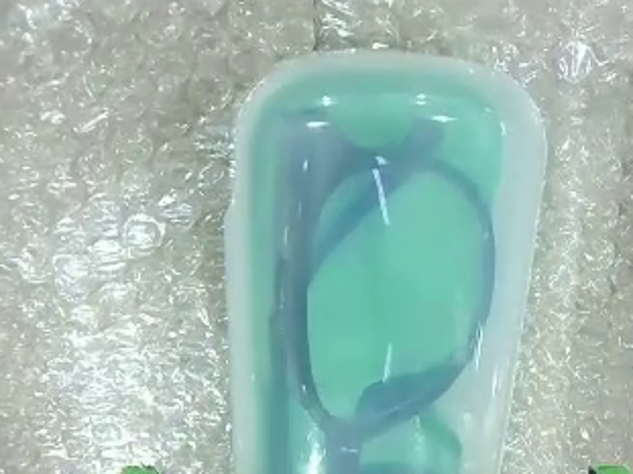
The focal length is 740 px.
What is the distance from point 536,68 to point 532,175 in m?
0.025

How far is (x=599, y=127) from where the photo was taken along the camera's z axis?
15.9 centimetres

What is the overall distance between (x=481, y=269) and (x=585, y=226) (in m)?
0.033

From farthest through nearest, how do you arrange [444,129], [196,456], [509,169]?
[196,456], [509,169], [444,129]

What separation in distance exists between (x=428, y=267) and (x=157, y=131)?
67 millimetres

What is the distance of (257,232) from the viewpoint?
0.478 feet

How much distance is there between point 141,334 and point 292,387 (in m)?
0.046

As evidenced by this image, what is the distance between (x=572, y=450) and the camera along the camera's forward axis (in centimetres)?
18.6

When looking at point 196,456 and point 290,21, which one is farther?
point 196,456

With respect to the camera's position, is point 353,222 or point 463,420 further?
point 463,420

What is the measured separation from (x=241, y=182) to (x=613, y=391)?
11.1 centimetres

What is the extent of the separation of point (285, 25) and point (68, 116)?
0.053m

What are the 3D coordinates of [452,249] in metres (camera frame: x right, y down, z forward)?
(0.028, 0.002, 0.149)

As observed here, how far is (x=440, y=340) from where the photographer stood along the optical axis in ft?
0.504

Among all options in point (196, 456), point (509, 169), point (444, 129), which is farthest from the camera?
point (196, 456)

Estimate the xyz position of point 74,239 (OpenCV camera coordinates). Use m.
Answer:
(-0.058, 0.000, 0.169)

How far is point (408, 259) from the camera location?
148 mm

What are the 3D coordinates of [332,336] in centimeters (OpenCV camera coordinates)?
(0.3, 2.0, 14.9)

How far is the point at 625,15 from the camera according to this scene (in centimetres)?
15.0

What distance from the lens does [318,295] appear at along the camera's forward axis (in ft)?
0.483

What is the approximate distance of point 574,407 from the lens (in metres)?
0.181

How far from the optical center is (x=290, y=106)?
5.46 inches

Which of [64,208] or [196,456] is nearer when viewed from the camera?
[64,208]
